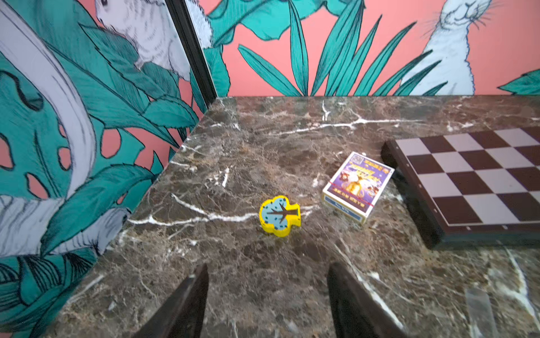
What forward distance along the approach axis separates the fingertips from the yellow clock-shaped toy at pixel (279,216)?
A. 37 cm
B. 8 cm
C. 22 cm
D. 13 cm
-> D
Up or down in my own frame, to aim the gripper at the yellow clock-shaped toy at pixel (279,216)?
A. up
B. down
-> B
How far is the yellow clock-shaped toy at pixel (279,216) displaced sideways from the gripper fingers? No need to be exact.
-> 2 cm right
